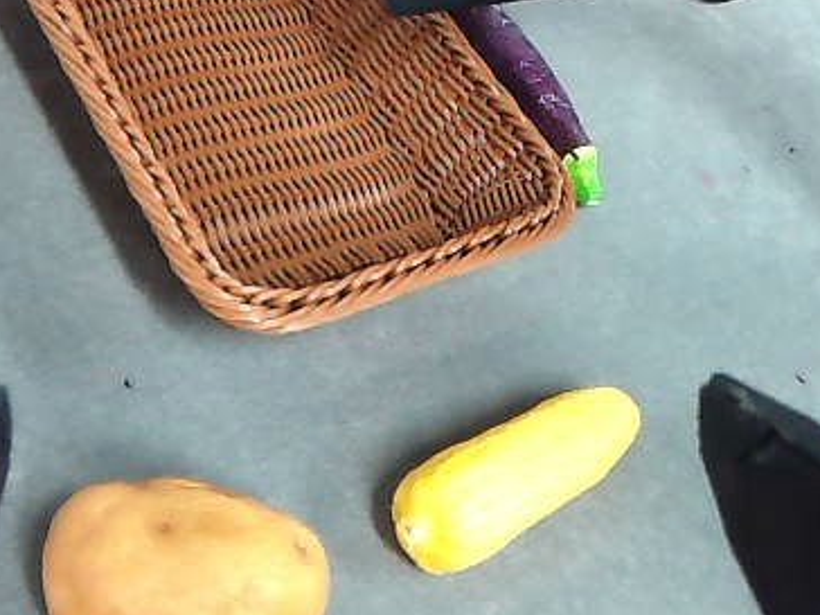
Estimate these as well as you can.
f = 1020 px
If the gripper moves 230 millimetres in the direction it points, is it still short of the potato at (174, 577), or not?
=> no
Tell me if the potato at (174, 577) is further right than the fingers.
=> no
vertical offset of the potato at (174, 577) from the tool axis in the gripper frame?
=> down: 14 centimetres
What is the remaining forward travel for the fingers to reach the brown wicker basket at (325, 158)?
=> 37 centimetres
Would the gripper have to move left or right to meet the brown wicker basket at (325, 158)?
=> left
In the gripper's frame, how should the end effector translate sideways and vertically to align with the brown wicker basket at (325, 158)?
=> left: 2 centimetres, then down: 8 centimetres
